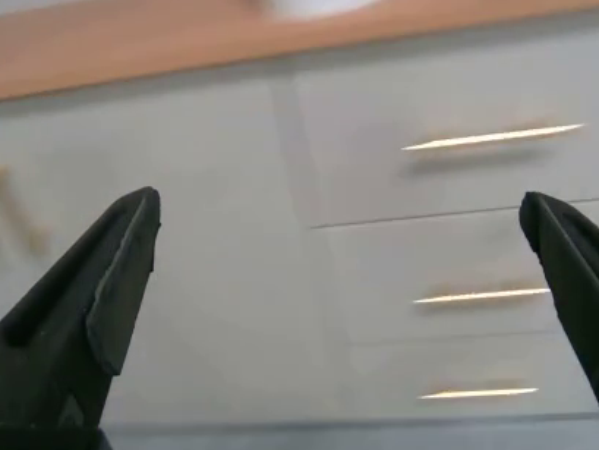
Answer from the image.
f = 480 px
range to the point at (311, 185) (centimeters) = 56
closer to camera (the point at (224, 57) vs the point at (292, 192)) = point at (224, 57)
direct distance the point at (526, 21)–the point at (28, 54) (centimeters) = 55
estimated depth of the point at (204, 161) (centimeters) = 54
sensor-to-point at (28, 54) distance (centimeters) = 57
